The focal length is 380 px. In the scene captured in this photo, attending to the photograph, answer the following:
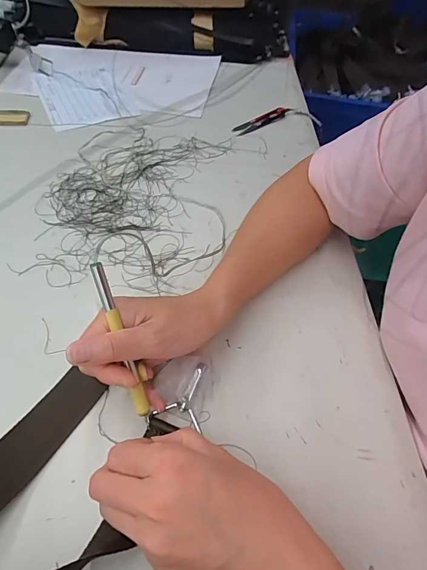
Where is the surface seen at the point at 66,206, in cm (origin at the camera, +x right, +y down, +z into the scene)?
(-18.6, -10.0, 47.8)

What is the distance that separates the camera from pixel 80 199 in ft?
1.60

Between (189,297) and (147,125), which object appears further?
(147,125)

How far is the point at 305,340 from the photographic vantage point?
368 mm

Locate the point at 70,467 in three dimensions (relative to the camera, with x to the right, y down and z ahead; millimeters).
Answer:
(-109, 140, 288)

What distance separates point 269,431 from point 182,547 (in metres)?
0.12

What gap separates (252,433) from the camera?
30.8cm

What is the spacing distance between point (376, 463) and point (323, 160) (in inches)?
11.37

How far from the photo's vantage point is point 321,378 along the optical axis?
34.1 cm

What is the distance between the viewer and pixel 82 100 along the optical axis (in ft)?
2.15

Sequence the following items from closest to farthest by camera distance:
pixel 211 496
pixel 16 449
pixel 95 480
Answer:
pixel 211 496, pixel 95 480, pixel 16 449

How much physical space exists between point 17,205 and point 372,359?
451 millimetres

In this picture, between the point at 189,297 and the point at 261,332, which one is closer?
the point at 189,297

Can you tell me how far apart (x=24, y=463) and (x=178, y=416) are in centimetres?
11.9

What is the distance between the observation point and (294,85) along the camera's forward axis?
0.73 metres

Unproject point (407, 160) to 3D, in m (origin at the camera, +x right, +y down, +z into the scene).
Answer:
(0.159, -0.102, 0.310)

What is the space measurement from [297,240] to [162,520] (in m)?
0.28

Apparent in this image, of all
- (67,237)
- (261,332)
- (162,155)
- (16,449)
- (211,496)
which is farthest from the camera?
(162,155)

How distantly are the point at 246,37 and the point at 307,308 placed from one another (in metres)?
0.68

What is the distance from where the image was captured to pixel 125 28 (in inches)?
31.15

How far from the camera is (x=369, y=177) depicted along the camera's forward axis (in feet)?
1.11

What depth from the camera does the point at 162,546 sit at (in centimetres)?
20.9

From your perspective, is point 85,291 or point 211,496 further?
point 85,291
